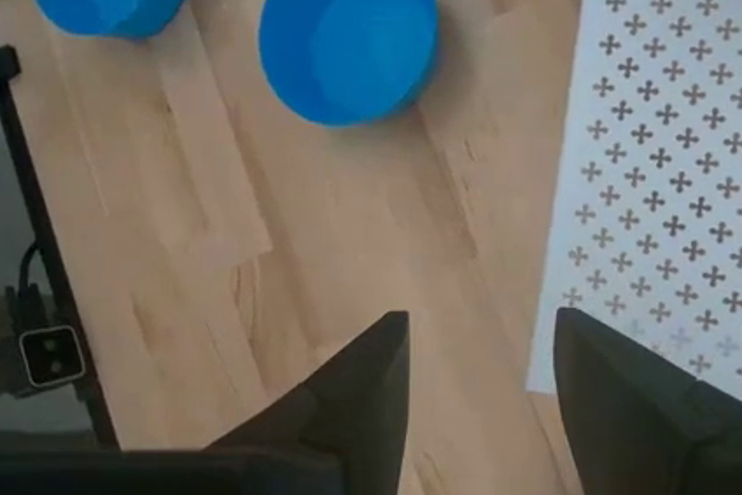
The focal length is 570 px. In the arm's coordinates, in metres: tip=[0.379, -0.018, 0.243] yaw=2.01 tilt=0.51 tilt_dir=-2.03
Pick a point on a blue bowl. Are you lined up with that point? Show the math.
Blue bowl: pixel (350, 11)
Where the gripper would land: (556, 293)
Offset right in the picture ≈ -0.150 m
Offset up in the picture ≈ 0.181 m
Picture right, in the arm's axes = (cos(yaw), sin(yaw)) = (cos(2.01), sin(2.01)) = (-0.425, 0.905)
Picture up, in the arm's axes = (-sin(yaw), cos(yaw)) = (-0.905, -0.425)
Move = offset right × picture right + offset up × picture up = -0.150 × (-0.425, 0.905) + 0.181 × (-0.905, -0.425) = (-0.100, -0.213) m
Target = tip + move = (0.379, -0.018) + (-0.100, -0.213) = (0.279, -0.231) m
Length of the move = √((-0.100)² + (-0.213)²) = 0.235 m
Lined up (within 0.02 m)? 0.235 ≥ 0.02, so no
